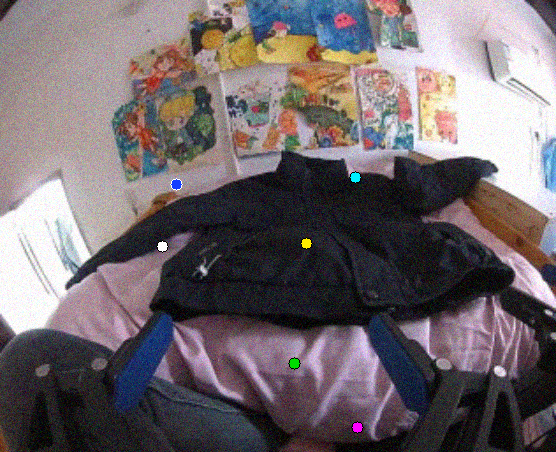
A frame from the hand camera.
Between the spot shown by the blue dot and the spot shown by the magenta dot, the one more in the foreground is the spot shown by the magenta dot.
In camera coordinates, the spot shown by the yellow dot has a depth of 28 cm.
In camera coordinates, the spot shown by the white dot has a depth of 47 cm.
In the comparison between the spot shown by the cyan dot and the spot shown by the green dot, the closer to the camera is the spot shown by the green dot.
